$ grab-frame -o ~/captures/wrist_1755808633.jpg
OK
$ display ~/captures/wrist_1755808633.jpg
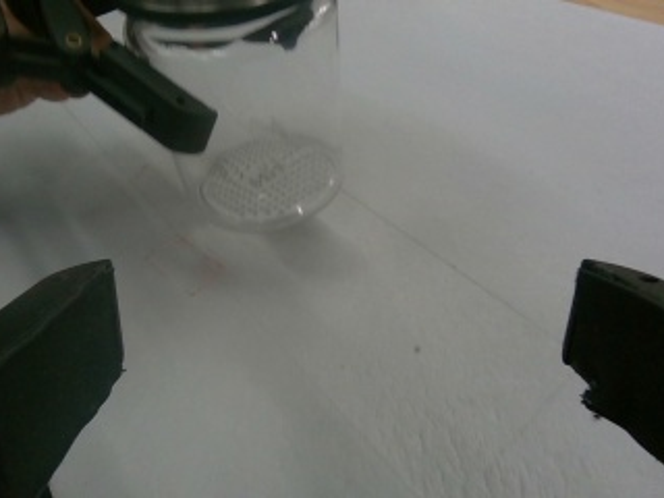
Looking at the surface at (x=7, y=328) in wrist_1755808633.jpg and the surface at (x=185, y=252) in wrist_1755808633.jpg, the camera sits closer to the surface at (x=7, y=328) in wrist_1755808633.jpg.
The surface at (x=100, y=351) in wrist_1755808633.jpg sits 78 mm from the camera.
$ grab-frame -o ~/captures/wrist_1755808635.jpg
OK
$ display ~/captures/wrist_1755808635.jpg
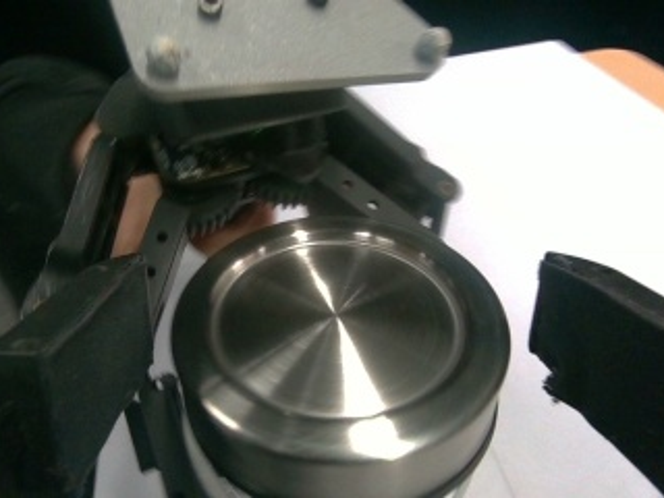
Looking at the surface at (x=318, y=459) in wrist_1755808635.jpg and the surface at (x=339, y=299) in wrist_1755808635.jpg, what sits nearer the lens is the surface at (x=318, y=459) in wrist_1755808635.jpg.
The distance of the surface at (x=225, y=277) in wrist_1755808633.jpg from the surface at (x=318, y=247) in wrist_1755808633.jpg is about 53 mm.
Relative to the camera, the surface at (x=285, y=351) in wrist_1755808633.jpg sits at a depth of 207 mm.
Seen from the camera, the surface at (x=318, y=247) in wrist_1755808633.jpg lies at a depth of 247 mm.
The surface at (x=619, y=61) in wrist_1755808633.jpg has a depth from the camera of 345 mm.
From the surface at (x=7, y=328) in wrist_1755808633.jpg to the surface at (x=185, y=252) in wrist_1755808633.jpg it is 193 mm.
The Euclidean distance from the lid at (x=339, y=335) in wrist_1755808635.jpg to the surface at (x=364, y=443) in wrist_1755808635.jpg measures 24 mm.
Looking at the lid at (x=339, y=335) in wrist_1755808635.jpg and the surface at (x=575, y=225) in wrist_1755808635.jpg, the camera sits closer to the lid at (x=339, y=335) in wrist_1755808635.jpg.
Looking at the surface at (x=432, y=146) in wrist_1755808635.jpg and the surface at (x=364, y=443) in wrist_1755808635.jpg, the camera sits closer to the surface at (x=364, y=443) in wrist_1755808635.jpg.
